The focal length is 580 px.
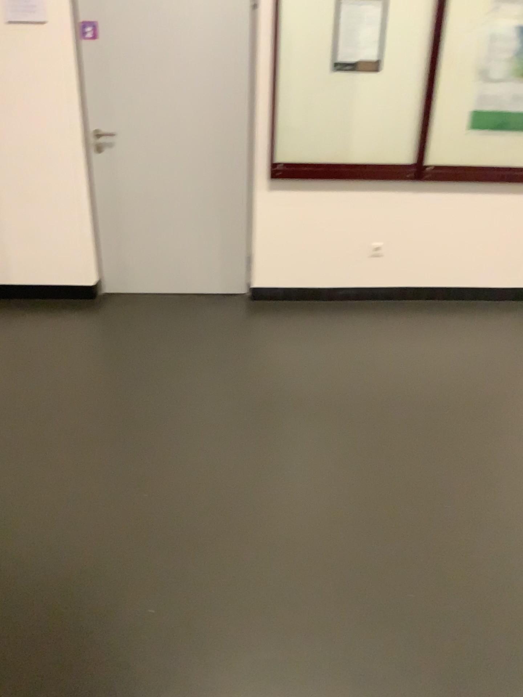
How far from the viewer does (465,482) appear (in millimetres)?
2213

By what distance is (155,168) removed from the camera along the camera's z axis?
3.61m

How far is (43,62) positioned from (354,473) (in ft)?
9.09

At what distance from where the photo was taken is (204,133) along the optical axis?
11.6ft

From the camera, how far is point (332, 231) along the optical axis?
375 centimetres

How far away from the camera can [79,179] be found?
11.6 ft

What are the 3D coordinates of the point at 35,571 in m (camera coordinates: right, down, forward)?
(-0.68, 0.70, 1.76)

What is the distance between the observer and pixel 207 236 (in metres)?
3.81

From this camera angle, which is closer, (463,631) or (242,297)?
(463,631)

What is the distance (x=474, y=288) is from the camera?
13.1 ft

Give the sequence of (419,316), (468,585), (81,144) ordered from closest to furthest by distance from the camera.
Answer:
(468,585) → (81,144) → (419,316)

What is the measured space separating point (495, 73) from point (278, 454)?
2.61m

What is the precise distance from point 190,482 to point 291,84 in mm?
2361

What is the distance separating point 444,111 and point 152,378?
91.5 inches

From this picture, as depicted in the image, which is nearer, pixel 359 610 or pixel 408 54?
pixel 359 610

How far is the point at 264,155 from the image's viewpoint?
3512 millimetres

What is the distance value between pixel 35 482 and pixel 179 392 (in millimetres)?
827

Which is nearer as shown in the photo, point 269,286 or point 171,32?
point 171,32

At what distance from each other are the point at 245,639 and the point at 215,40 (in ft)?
10.1

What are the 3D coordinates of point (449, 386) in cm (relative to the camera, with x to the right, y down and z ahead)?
(94, 23, 290)

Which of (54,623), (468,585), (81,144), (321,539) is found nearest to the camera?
(54,623)

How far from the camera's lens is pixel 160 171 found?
11.9 ft

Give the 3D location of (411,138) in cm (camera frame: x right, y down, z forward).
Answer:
(91, -122, 351)
